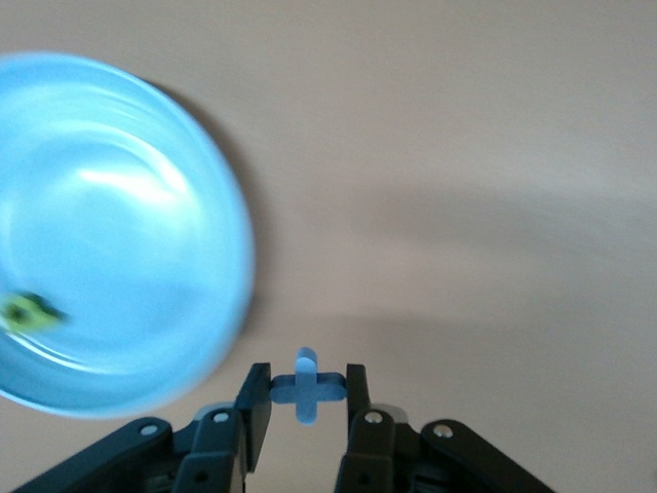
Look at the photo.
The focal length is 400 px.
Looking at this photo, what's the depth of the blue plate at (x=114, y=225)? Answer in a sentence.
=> The camera is 23.6 cm from the blue plate at (x=114, y=225).
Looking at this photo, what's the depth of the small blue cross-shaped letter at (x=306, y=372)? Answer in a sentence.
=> The camera is 14.9 cm from the small blue cross-shaped letter at (x=306, y=372).
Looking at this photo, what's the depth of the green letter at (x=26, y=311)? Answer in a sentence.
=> The camera is 24.1 cm from the green letter at (x=26, y=311).
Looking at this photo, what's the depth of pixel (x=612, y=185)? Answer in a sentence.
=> The camera is 22.7 cm from pixel (x=612, y=185).
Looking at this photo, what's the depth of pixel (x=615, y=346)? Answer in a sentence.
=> The camera is 24.4 cm from pixel (x=615, y=346).
